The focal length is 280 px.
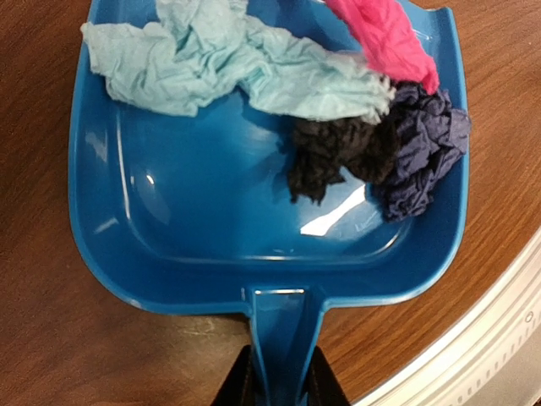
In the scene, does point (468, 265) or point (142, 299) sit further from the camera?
point (468, 265)

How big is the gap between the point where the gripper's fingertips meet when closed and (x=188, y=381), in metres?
0.049

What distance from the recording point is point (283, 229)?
3.54 inches

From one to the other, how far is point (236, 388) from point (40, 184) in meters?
0.089

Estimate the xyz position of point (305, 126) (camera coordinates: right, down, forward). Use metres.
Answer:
(0.007, -0.021, 0.068)

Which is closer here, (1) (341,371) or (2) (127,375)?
(2) (127,375)

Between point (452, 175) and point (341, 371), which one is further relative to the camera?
point (341, 371)

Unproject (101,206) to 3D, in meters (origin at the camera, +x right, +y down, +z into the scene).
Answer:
(-0.050, -0.001, 0.070)

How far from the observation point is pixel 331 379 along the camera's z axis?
6.5 cm

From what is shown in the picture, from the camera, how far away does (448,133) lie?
0.071 meters

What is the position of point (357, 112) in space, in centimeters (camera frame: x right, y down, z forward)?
(1.9, -2.4, 6.4)

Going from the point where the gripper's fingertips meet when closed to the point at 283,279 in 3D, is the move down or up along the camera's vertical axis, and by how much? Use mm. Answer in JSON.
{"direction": "up", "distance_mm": 33}

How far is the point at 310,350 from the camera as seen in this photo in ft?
0.233

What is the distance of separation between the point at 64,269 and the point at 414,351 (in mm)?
177

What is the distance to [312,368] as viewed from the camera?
71 millimetres

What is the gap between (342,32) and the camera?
0.260 ft

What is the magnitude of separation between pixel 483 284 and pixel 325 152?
5.74 inches

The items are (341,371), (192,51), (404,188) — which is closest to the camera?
(192,51)

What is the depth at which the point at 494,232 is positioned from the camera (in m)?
0.128

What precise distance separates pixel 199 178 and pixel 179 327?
2.33 inches

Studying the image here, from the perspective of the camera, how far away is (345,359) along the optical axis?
0.409 ft

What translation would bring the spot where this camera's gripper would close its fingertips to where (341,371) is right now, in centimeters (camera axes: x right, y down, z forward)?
(3.2, 2.9, 3.4)

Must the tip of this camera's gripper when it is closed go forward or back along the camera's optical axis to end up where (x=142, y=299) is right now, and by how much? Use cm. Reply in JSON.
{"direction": "back", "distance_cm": 3.0}

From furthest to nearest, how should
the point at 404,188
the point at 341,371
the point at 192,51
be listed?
the point at 341,371 → the point at 404,188 → the point at 192,51

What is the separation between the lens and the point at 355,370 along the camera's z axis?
5.09 inches

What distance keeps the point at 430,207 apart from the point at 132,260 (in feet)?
0.323

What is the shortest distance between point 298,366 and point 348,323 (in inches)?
2.07
